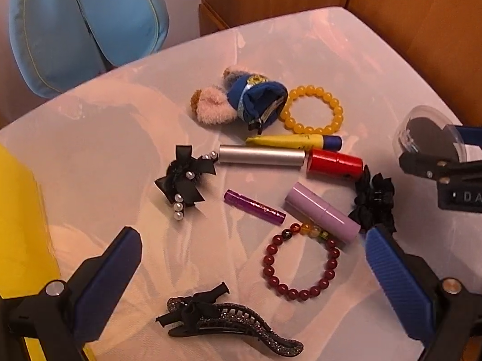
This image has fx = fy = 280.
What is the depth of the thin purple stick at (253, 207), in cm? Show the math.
True size ≈ 6.1 cm
Endpoints: (223, 194), (284, 220)
Apparent size = √((284 - 223)² + (220 - 194)²) = 66 px
Distance from the camera = focal length × true size / apparent size = 280 × 6.1 / 66 = 25.9 cm
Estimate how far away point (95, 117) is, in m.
0.300
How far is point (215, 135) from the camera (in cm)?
29.5
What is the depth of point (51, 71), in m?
0.558
